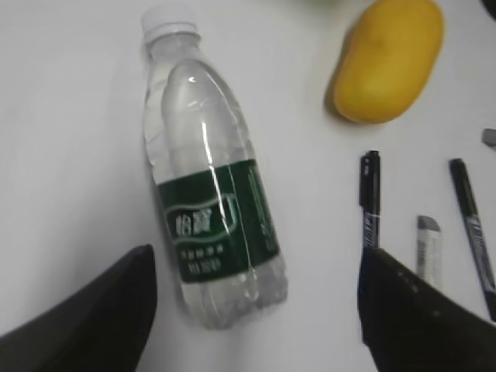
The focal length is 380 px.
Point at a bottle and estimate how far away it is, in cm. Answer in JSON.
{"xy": [219, 228], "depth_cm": 19.2}
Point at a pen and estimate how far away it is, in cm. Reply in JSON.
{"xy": [370, 162], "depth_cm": 28.8}
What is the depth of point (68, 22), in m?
0.227
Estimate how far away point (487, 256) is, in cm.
32.1
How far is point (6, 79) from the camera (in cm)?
21.1
